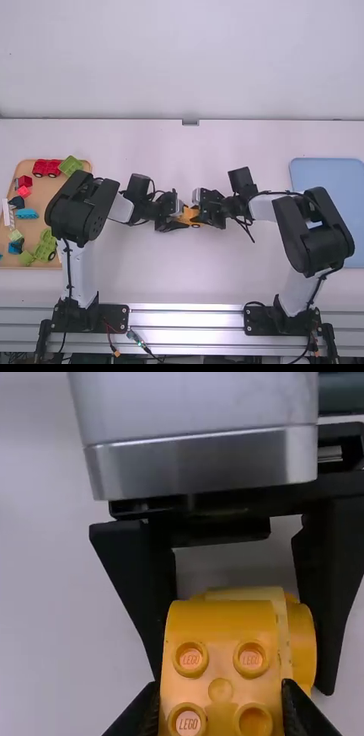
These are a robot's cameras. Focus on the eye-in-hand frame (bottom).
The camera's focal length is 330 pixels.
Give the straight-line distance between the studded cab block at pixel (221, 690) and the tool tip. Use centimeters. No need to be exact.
1 cm

